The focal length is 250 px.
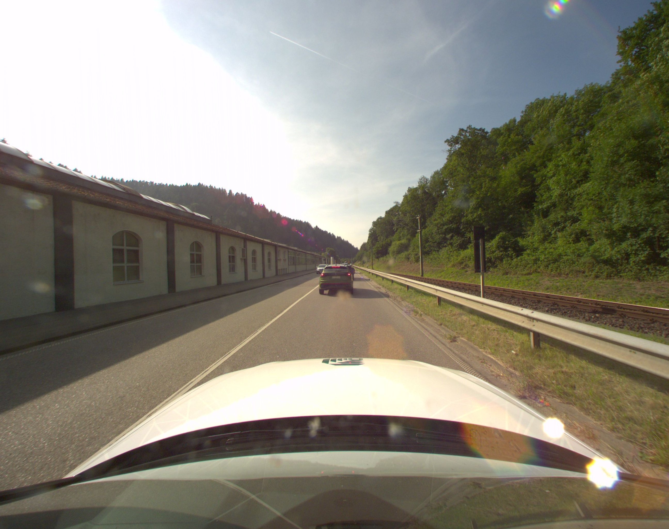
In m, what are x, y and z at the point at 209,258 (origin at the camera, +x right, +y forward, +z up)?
(-8.86, 17.08, 0.32)

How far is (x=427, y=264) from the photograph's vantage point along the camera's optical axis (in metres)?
44.8

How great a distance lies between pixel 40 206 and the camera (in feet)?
25.0

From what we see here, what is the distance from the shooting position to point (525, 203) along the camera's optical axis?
37.7 metres

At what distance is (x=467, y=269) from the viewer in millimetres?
30835

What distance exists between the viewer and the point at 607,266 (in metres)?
15.3

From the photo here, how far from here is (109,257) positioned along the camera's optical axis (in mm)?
9856

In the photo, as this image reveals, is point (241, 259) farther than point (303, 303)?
Yes

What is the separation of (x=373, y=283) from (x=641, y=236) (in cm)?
1516

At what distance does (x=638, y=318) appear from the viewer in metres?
6.29

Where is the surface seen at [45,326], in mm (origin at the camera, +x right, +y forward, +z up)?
(-7256, 6191, -1542)

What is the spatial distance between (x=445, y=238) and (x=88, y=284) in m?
42.6

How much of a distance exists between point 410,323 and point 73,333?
7740mm

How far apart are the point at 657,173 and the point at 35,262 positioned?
84.0 ft

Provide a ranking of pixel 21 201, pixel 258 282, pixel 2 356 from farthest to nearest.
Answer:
pixel 258 282, pixel 21 201, pixel 2 356

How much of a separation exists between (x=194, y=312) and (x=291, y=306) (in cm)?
320

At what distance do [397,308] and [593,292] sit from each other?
12643 mm

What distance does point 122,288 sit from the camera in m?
10.4

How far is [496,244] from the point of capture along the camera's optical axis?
25.3m

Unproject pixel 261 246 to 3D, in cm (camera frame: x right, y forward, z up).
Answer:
(-855, 2755, 184)

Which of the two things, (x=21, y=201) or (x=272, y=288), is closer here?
(x=21, y=201)

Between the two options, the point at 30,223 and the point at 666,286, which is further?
the point at 666,286

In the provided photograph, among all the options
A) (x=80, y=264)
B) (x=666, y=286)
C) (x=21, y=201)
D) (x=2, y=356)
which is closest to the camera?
(x=2, y=356)
